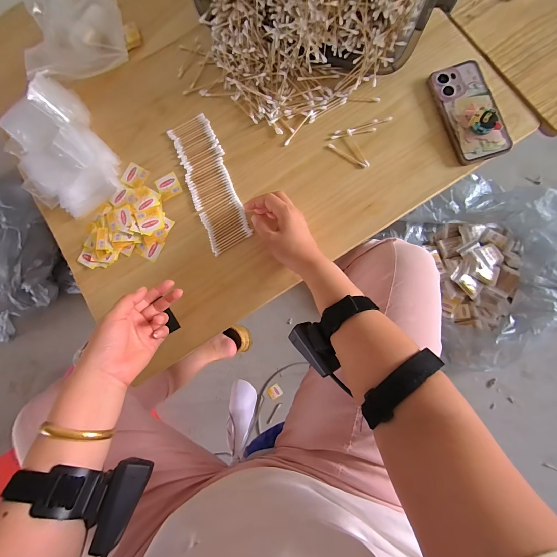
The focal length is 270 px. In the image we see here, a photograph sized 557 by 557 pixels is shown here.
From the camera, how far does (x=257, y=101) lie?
0.455 meters

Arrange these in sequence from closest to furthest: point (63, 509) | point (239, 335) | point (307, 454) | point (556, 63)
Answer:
point (63, 509), point (307, 454), point (556, 63), point (239, 335)

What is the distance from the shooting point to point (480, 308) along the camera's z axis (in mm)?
783

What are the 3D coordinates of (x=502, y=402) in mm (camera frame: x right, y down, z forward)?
(717, 397, 851)

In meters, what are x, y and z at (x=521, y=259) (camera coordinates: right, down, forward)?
(0.667, -0.052, 0.729)

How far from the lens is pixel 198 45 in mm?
483

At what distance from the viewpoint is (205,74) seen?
478 mm

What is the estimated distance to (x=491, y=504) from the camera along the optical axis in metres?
0.159

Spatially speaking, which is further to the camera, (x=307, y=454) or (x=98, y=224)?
(x=98, y=224)

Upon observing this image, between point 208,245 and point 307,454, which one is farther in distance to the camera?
point 208,245

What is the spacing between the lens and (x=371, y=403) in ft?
0.808

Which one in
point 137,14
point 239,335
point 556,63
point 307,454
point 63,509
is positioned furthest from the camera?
point 239,335

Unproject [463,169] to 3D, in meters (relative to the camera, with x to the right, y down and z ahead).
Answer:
(0.292, -0.172, 0.420)

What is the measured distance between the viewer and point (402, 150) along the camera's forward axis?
16.93 inches

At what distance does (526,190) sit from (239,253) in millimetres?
814

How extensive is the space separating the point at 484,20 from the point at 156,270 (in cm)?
68.7

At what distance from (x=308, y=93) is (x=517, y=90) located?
0.330 meters

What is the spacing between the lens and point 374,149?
0.435 m

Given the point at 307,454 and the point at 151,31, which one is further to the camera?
the point at 151,31

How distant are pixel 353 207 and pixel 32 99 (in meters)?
0.553

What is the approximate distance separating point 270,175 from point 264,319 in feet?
2.023

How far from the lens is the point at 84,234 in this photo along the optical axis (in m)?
0.472

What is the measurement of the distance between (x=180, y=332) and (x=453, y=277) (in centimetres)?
71.9
